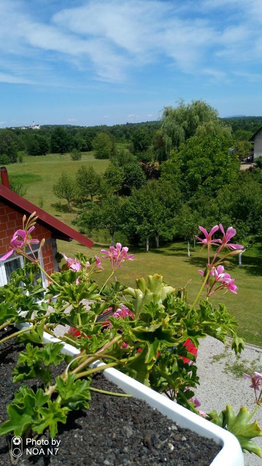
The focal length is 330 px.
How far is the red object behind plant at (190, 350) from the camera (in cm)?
519.5
